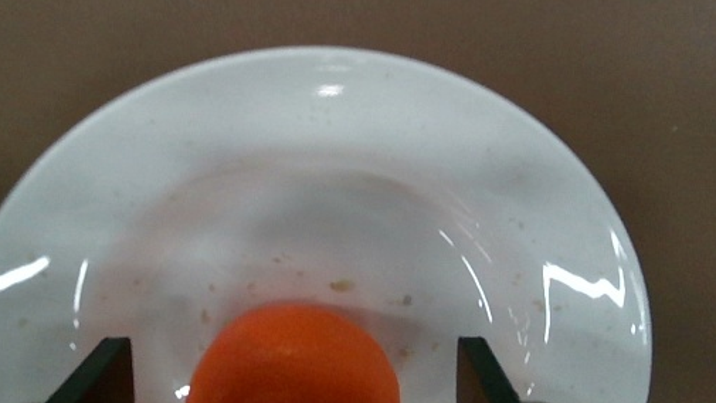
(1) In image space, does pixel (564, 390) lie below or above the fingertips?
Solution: below
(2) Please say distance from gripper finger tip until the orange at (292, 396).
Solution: 1.6 centimetres
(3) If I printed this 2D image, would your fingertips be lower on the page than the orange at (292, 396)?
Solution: no
